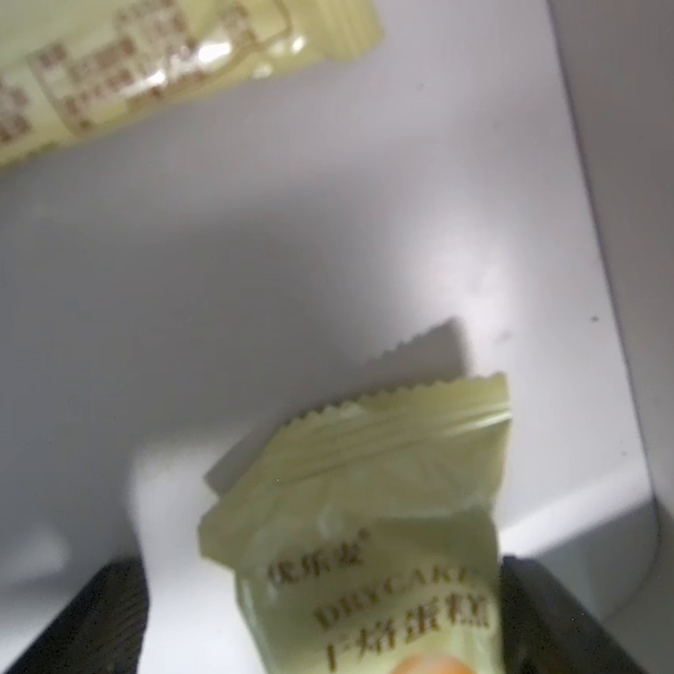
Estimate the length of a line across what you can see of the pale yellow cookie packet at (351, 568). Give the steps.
True span ≈ 4.1 cm
Endpoints: (231, 572), (500, 565)
Apparent span = √((500 − 231)² + (572 − 565)²) = 269 px
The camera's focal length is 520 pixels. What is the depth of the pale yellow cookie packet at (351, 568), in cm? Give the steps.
Depth = focal length × true span / apparent span = 520 × 4.1 / 269 = 7.9 cm
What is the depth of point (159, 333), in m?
0.08
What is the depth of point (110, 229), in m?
0.07
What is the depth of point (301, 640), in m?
0.08
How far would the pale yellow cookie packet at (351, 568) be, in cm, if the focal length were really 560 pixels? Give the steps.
Depth = focal length × true span / apparent span = 560 × 4.1 / 269 = 8.5 cm
